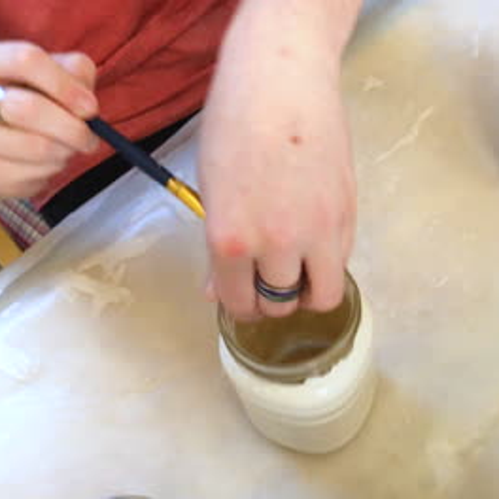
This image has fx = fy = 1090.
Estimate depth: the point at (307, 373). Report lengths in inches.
22.7 in
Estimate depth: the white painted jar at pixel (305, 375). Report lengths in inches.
22.7 in
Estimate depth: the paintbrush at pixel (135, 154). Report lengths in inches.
23.8 in
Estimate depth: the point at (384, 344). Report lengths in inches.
26.3 in
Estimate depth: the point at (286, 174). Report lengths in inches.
21.2 in
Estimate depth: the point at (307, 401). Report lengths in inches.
23.0 in
